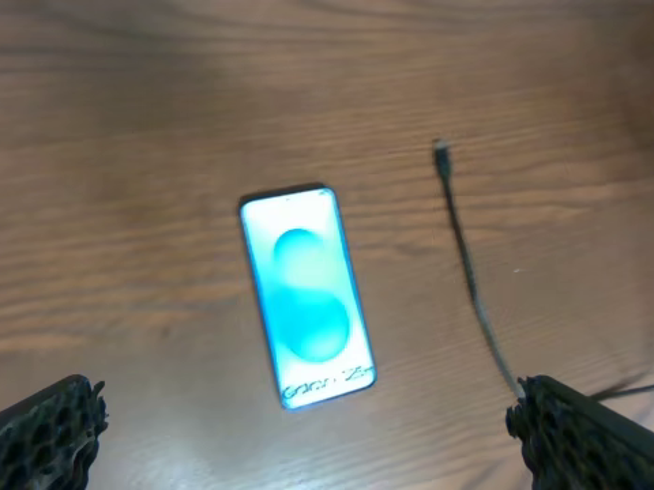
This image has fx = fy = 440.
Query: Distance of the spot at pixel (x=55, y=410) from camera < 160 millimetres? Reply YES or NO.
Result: YES
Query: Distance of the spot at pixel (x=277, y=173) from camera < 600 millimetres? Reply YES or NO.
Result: YES
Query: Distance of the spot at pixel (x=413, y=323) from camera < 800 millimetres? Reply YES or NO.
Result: YES
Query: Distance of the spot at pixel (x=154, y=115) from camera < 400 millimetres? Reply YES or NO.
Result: YES
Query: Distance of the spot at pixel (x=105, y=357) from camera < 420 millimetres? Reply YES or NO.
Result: YES
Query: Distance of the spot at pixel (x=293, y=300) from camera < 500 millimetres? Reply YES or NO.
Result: YES
